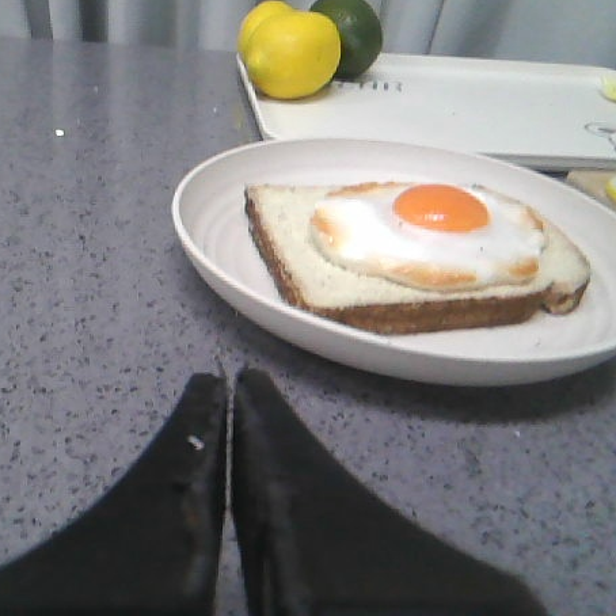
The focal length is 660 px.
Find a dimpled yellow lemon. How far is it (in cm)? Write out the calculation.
Pixel: (295, 49)
Edges: (246, 54), (339, 54)
Span in pixels = 339 - 246 = 93 px
Real span: about 7.4 cm
Distance = focal length * real span / span in pixels = 660 * 7.4 / 93 = 52.5 cm
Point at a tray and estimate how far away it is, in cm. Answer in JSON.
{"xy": [532, 114], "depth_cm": 53.5}
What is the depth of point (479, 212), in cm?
29.3
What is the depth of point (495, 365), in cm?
20.2
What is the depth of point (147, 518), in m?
0.070
